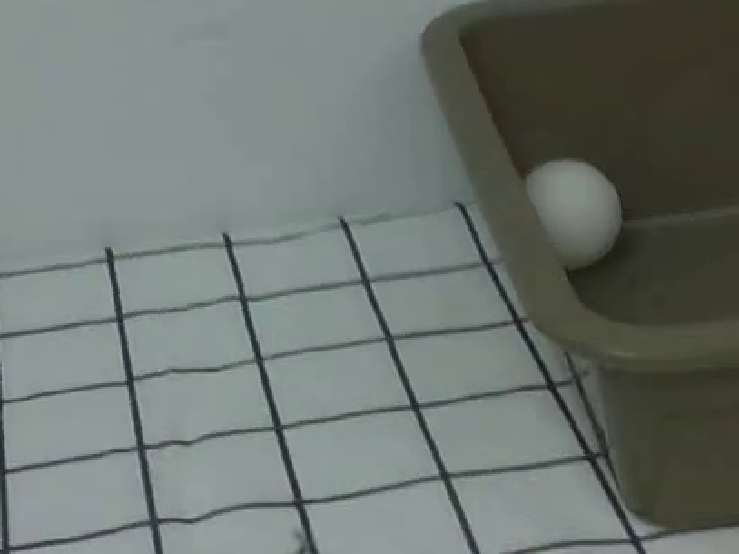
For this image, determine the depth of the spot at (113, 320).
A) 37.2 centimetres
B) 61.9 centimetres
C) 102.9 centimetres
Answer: B) 61.9 centimetres
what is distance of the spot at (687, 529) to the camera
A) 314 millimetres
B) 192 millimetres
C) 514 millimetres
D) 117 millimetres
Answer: C) 514 millimetres
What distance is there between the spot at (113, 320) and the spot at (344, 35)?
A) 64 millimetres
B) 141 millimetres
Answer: B) 141 millimetres
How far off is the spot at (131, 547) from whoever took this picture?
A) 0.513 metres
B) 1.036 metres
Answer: A) 0.513 metres
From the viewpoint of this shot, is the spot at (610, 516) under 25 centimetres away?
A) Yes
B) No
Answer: B) No
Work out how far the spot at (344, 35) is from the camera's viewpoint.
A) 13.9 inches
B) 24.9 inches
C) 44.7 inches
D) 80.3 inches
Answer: B) 24.9 inches
